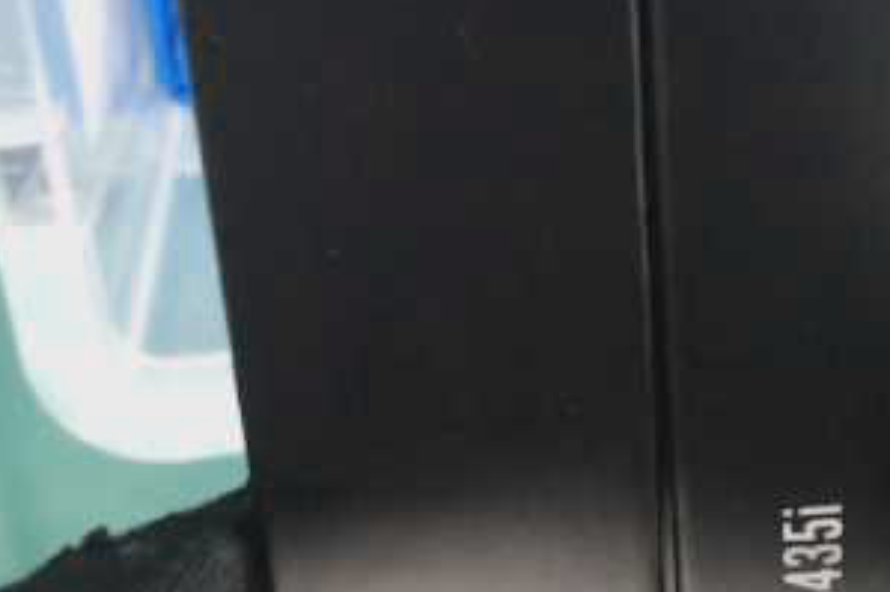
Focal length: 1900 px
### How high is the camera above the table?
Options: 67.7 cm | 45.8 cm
45.8 cm

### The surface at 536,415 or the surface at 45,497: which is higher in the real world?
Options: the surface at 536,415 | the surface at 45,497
the surface at 536,415

